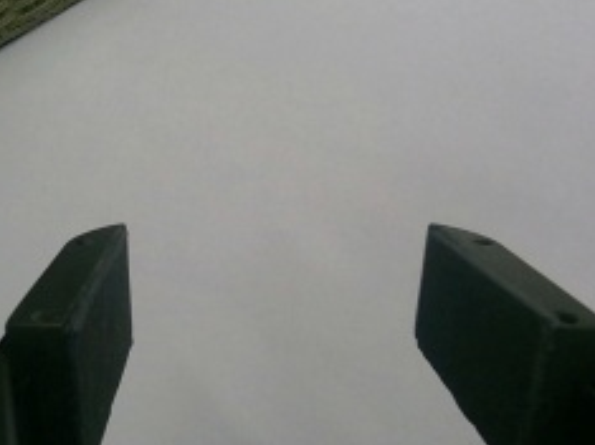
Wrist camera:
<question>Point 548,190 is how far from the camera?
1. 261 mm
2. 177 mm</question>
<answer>1. 261 mm</answer>
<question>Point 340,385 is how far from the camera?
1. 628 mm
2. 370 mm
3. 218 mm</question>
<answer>3. 218 mm</answer>
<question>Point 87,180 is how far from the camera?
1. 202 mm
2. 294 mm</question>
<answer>2. 294 mm</answer>
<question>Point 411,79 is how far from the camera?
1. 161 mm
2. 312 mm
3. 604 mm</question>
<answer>2. 312 mm</answer>
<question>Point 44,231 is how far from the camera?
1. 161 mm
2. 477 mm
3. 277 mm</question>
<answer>3. 277 mm</answer>
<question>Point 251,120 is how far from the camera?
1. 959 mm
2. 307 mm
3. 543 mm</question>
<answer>2. 307 mm</answer>
